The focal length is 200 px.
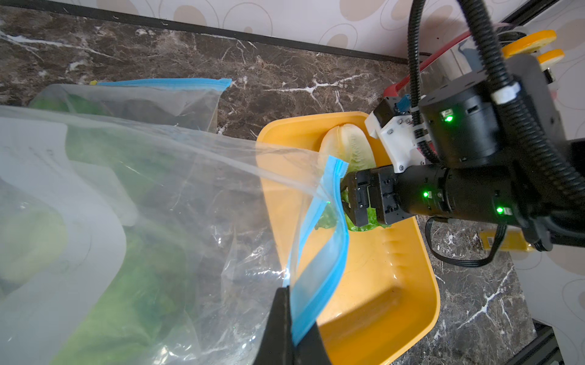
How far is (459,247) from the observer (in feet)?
1.566

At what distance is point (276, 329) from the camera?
0.226ft

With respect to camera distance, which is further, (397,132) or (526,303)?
(526,303)

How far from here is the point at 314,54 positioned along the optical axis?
46.1cm

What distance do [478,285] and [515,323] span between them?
13.7 centimetres

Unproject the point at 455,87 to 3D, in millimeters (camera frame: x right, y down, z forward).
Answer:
(127, -68, 158)

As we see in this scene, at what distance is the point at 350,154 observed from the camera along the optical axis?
0.336m

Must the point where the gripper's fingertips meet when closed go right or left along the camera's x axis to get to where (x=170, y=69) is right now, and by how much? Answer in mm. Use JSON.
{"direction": "left", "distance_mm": 200}

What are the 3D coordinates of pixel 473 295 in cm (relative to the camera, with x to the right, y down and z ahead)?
(41.1, 23.9, 45.8)

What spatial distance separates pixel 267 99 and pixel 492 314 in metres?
0.669

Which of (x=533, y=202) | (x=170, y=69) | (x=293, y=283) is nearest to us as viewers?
(x=293, y=283)

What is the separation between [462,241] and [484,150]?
0.456m

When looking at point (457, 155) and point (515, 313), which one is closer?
point (457, 155)

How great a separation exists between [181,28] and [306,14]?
0.249 m

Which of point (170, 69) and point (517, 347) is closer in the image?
point (170, 69)

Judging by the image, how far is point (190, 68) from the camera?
0.355m

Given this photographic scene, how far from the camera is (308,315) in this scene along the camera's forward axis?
0.241 ft

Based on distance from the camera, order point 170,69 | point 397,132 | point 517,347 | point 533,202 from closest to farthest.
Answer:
point 533,202
point 397,132
point 170,69
point 517,347

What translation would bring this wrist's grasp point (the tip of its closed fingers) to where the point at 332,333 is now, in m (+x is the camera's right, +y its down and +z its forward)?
(0.068, 0.177, 0.232)

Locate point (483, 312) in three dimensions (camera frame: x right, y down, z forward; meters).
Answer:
(0.433, 0.275, 0.458)

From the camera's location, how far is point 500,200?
15.8 cm

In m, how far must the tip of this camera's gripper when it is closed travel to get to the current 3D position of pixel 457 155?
0.164

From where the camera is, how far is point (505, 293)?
0.496 meters

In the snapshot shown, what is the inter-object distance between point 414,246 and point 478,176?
0.223m

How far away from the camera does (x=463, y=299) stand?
0.447 meters

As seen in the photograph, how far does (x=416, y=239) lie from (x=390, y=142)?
0.196 metres

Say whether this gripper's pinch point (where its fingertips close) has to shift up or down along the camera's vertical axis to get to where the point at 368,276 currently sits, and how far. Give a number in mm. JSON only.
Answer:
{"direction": "down", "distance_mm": 112}
